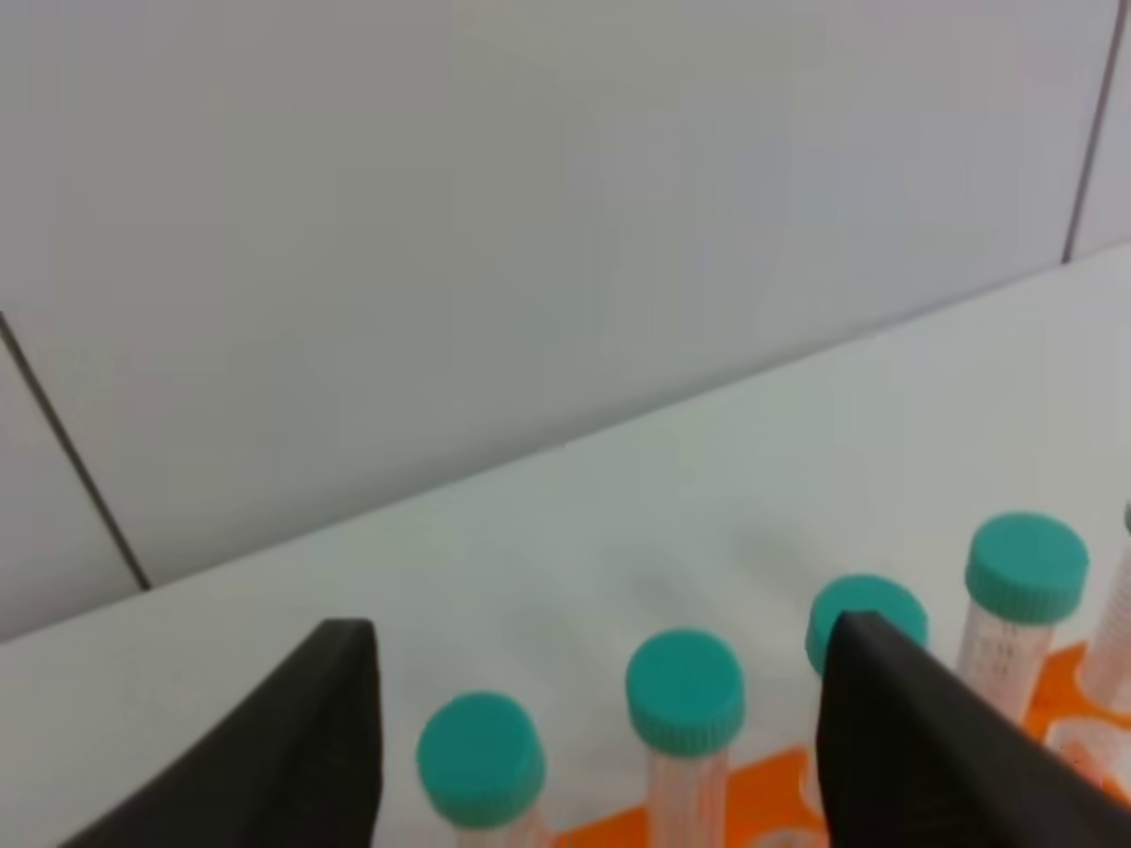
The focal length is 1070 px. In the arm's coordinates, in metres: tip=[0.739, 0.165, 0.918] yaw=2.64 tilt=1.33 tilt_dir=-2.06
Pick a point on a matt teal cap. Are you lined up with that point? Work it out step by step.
Matt teal cap: at (684, 675)
Spot straight below the gripper: below the picture
Offset right in the picture: about 0.012 m
Offset up in the picture: about 0.035 m
Picture right, in the arm's axes = (cos(yaw), sin(yaw)) = (cos(2.64), sin(2.64)) = (-0.877, 0.481)
Picture up, in the arm's axes = (-sin(yaw), cos(yaw)) = (-0.481, -0.877)
Move = offset right * picture right + offset up * picture up = 0.012 * (-0.877, 0.481) + 0.035 * (-0.481, -0.877) = (-0.027, -0.025) m
Goal = tip + move = (0.739, 0.165) + (-0.027, -0.025) = (0.712, 0.140) m
Length of the move = sqrt((-0.027)^2 + (-0.025)^2) = 0.037 m
Lined up (within 0.02 m)? 0.037 >= 0.02, so no
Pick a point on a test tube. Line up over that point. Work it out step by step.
Test tube: at (481, 760)
Spot straight below the gripper: below the picture
Offset right in the picture: about -0.022 m
Offset up in the picture: about 0.025 m
Picture right, in the arm's axes = (cos(yaw), sin(yaw)) = (cos(2.64), sin(2.64)) = (-0.877, 0.481)
Picture up, in the arm's axes = (-sin(yaw), cos(yaw)) = (-0.481, -0.877)
Move = offset right * picture right + offset up * picture up = -0.022 * (-0.877, 0.481) + 0.025 * (-0.481, -0.877) = (0.007, -0.033) m
Goal = tip + move = (0.739, 0.165) + (0.007, -0.033) = (0.746, 0.132) m
Length of the move = sqrt(0.007^2 + (-0.033)^2) = 0.034 m
Lined up already (within 0.02 m)? 0.034 >= 0.02, so no
